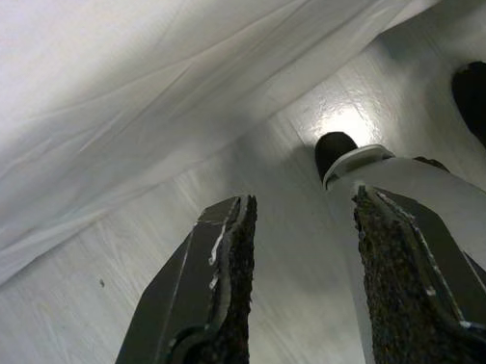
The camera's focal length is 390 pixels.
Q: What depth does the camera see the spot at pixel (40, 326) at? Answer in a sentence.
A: The spot at pixel (40, 326) appears at a camera distance of 28.3in.
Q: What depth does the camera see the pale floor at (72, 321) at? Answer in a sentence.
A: The pale floor at (72, 321) appears at a camera distance of 27.8in.
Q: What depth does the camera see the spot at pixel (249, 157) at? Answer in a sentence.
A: The spot at pixel (249, 157) appears at a camera distance of 24.4in.
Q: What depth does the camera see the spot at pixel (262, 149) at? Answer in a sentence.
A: The spot at pixel (262, 149) appears at a camera distance of 24.0in.
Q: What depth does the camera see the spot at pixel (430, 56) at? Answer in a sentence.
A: The spot at pixel (430, 56) appears at a camera distance of 22.0in.
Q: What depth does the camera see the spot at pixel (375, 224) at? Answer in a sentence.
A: The spot at pixel (375, 224) appears at a camera distance of 3.5in.
